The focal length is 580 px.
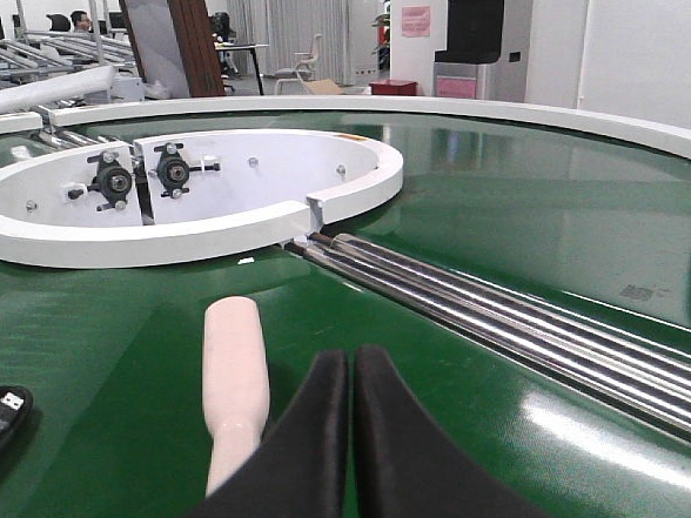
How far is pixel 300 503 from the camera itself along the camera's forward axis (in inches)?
2.64

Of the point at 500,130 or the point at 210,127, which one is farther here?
the point at 210,127

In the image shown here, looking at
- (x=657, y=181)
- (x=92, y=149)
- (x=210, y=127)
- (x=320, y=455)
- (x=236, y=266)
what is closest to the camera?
(x=320, y=455)

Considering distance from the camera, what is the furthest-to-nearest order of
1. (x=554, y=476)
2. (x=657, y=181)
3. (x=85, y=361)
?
(x=657, y=181)
(x=85, y=361)
(x=554, y=476)

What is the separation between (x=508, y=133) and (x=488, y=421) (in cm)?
100.5

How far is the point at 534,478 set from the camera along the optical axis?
0.335 m

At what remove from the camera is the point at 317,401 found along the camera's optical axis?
0.095 meters

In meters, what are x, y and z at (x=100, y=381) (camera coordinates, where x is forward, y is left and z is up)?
(0.439, 0.183, -0.091)

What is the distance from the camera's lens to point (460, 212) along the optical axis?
787mm

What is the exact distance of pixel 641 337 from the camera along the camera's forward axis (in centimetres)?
47.3

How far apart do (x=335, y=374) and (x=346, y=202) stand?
2.082 ft

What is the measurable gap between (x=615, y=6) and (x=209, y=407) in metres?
3.588

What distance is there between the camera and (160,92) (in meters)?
2.175

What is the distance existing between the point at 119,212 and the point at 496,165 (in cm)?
68.6

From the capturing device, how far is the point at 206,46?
6.616ft

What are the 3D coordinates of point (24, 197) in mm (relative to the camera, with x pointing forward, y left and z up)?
(889, 489, 93)

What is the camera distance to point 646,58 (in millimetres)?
3158

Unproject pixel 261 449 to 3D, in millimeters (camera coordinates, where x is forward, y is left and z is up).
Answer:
(80, 11, -26)

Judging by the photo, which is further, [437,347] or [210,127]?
[210,127]

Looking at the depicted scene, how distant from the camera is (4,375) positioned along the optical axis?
0.452 metres

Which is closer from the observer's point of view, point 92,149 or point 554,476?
point 554,476

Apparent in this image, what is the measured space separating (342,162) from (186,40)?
1.194 m

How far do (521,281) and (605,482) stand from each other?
0.900 feet
